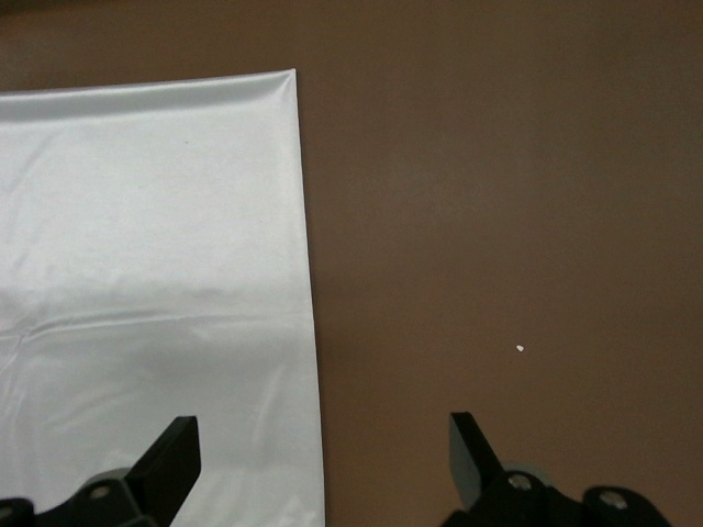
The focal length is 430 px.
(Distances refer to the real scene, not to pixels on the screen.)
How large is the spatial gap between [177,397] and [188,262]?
200 mm

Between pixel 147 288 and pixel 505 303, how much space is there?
512 millimetres

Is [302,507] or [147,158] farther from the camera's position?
[302,507]

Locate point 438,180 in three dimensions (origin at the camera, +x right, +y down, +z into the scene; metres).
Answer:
(0.118, -0.118, 0.591)

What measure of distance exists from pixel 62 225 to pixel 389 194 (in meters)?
0.467

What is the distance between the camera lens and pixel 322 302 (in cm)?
60.7

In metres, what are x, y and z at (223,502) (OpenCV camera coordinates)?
(-0.196, 0.356, 0.632)

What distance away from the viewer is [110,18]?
57.9 cm

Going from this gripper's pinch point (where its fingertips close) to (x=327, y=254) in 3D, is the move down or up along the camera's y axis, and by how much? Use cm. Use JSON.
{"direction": "up", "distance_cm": 7.5}

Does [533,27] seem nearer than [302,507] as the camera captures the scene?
Yes

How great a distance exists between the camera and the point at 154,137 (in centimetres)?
58.9

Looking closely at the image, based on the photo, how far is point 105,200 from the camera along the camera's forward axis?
23.49 inches

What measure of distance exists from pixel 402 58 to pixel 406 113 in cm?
7.4

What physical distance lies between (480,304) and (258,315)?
0.317 metres

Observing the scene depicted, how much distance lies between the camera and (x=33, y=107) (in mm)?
586

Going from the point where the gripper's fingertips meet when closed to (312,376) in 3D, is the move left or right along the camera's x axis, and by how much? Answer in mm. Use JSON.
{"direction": "left", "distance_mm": 49}

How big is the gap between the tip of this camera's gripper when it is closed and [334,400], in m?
0.475

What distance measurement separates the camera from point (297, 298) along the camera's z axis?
0.605 metres

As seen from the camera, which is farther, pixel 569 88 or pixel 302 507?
pixel 302 507

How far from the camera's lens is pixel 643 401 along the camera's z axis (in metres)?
0.613

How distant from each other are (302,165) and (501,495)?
1.768ft

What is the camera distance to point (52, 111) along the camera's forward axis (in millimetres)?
587

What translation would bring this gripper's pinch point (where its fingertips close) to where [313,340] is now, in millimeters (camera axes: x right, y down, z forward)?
(-47, 49, 446)

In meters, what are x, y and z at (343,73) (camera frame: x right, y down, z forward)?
(-0.015, -0.264, 0.581)

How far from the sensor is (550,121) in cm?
58.3
